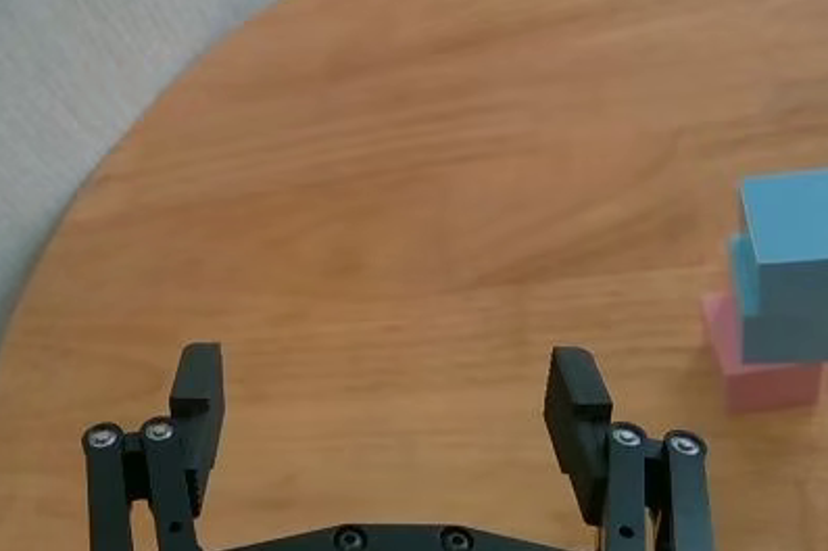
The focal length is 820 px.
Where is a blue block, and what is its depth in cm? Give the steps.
Location: (818, 249)
Edges: (806, 172), (822, 311)
Size in pixels = √((822 − 806)² + (311 − 172)²) = 140 px
True size ≈ 4.1 cm
Depth = focal length × true size ÷ size in pixels = 820 × 4.1 ÷ 140 = 24.0 cm
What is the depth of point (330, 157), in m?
0.444
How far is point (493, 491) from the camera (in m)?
0.296
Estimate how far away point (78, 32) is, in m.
0.487
